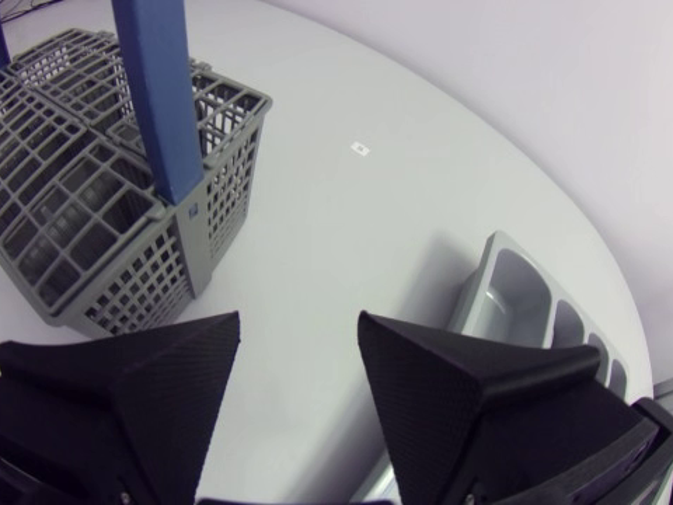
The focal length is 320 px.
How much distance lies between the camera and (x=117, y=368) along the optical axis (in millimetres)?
48

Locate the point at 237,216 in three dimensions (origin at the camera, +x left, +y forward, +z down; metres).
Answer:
(0.068, 0.213, -0.025)

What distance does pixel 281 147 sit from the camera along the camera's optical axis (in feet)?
0.978

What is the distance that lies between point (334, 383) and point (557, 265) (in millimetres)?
341

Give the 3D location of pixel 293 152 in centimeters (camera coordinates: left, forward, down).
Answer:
(4.1, 30.1, -9.9)

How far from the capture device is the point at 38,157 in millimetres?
92

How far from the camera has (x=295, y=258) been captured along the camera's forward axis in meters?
0.248

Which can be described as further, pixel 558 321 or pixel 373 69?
pixel 373 69

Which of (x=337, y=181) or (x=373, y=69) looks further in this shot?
(x=373, y=69)

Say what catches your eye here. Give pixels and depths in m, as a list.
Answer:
- organizer (526, 300): 0.265 m
- basket (79, 184): 0.099 m

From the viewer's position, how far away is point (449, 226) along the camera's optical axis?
0.318 m

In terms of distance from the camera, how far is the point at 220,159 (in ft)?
0.427

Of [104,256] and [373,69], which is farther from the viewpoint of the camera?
[373,69]

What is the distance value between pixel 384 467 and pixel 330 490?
5.6cm

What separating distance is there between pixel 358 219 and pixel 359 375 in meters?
0.135

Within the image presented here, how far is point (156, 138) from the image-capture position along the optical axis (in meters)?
0.078

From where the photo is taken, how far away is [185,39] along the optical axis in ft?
0.213

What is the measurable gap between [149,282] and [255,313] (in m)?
0.099
